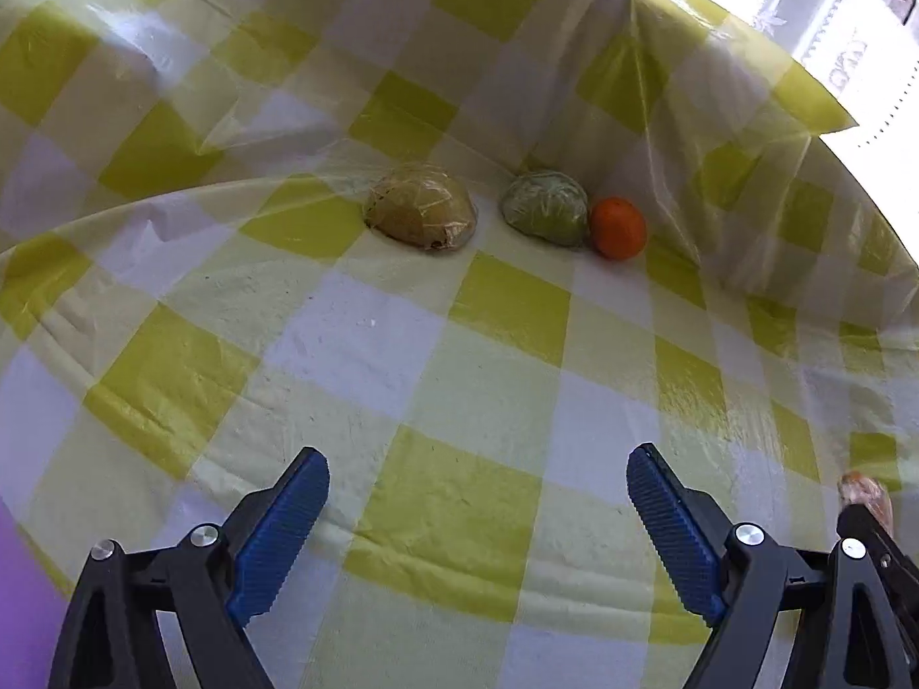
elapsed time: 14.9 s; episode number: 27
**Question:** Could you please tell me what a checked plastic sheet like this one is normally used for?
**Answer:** Covering and protecting a table

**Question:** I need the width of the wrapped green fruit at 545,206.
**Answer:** About 2.2 inches.

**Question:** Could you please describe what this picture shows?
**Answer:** Two open black jaws with blue pads face a brownish lump and a green lump, both in clear wrapping, beside a round orange object on a checked plastic cloth, with another wrapped item at the right edge.

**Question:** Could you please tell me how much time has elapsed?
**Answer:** The elapsed time is 14.9 s.

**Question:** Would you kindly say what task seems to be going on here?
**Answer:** A gripper seems to be getting ready to pick up one of the small objects.

